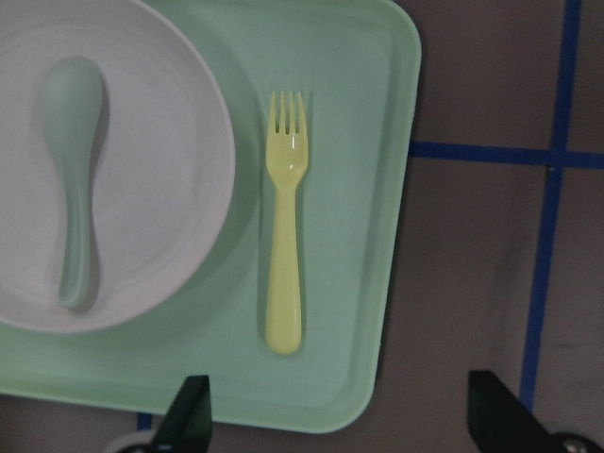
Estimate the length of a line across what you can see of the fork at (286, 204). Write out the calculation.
Actual size ≈ 14.4 cm
Endpoints: (286, 118), (286, 354)
Size in the image = 354 − 118 = 236 px
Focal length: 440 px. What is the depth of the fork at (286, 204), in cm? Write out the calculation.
Depth = focal length × actual size ÷ size in the image = 440 × 14.4 ÷ 236 = 26.8 cm
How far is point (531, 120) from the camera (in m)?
0.267
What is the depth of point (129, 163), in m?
0.265
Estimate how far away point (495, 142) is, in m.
0.268
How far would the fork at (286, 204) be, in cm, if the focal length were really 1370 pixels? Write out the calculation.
Depth = focal length × actual size ÷ size in the image = 1370 × 14.4 ÷ 236 = 83.6 cm
